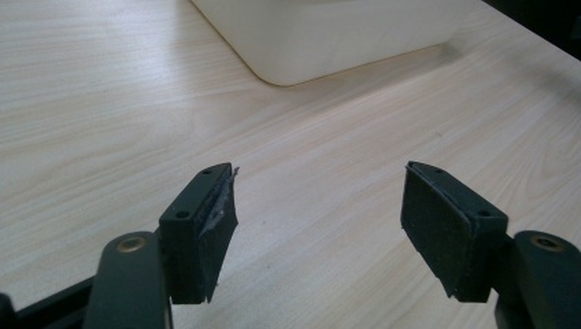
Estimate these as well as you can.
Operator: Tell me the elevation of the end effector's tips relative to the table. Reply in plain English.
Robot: The tips are 61 mm up.
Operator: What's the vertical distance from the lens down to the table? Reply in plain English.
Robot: It's 149 mm up.
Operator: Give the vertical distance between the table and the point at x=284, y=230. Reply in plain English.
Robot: It's 0 mm up.
